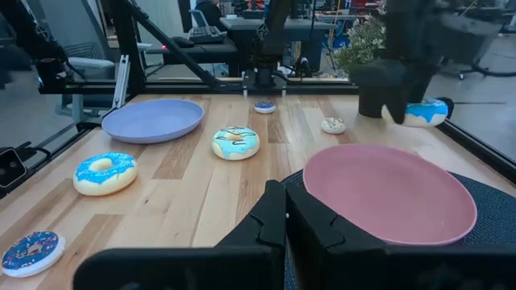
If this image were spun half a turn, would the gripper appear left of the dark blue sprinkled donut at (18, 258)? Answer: yes
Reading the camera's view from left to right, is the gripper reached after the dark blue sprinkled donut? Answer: yes
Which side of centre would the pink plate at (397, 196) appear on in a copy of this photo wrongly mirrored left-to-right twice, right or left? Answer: right
